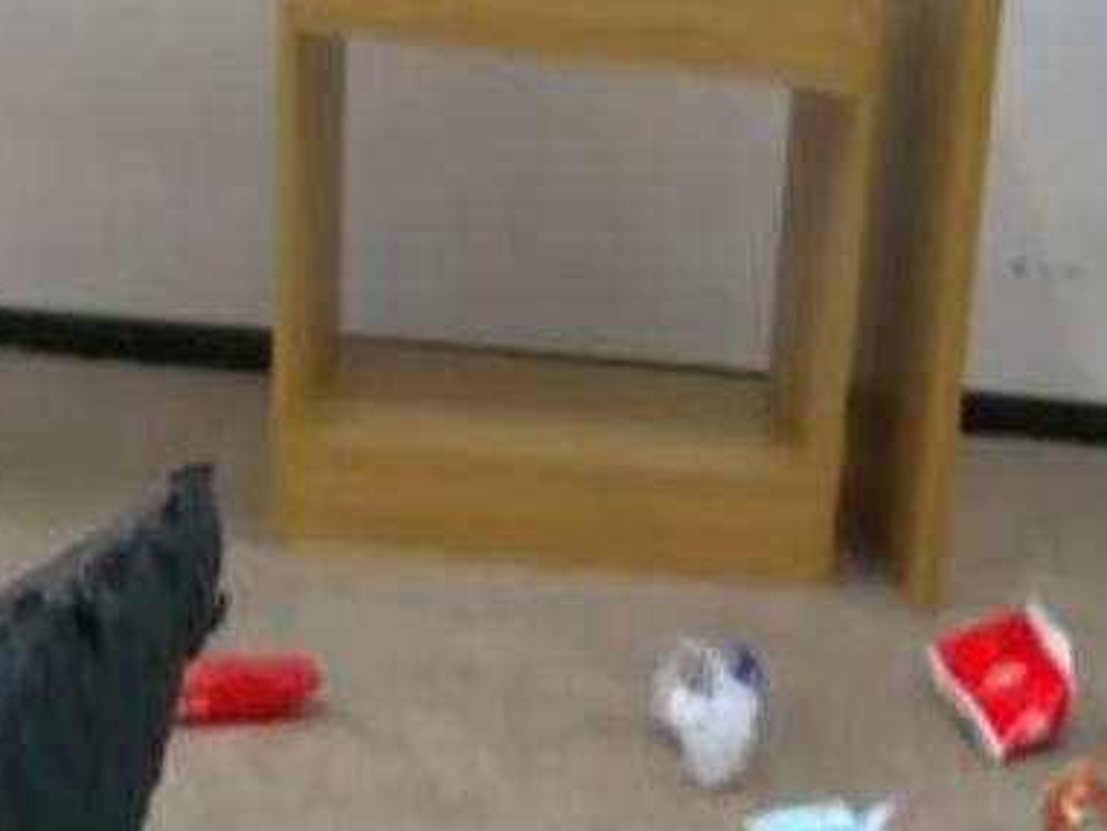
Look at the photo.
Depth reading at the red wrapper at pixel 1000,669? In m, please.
Approximately 1.22 metres.
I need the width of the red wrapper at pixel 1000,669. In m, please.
0.11 metres, roughly.
